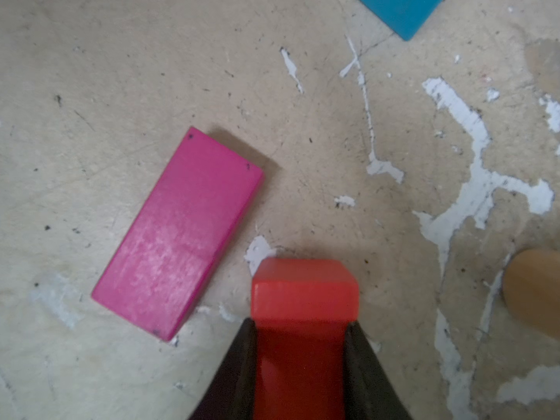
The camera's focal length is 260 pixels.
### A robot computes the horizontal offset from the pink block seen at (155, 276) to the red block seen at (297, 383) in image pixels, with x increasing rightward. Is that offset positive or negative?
positive

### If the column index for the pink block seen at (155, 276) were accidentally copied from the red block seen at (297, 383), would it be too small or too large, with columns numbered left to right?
too large

